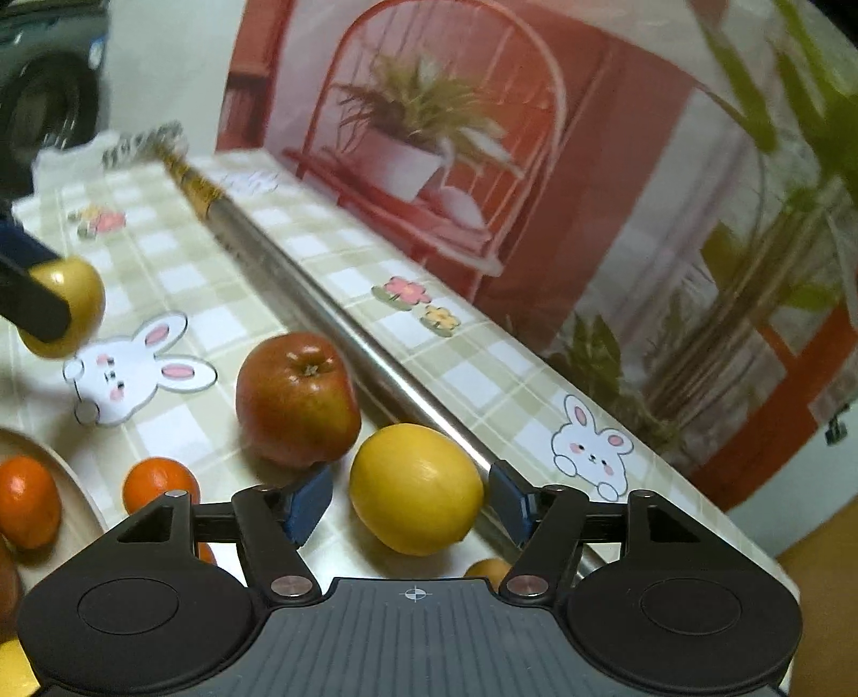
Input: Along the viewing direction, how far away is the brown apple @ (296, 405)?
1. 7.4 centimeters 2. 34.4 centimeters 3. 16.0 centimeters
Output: 3
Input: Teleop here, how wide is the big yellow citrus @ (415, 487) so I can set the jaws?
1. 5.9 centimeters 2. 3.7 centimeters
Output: 1
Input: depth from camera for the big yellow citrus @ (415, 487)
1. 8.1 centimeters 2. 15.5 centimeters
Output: 2
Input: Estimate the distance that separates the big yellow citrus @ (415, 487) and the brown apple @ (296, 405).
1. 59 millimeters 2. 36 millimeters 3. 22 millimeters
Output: 1
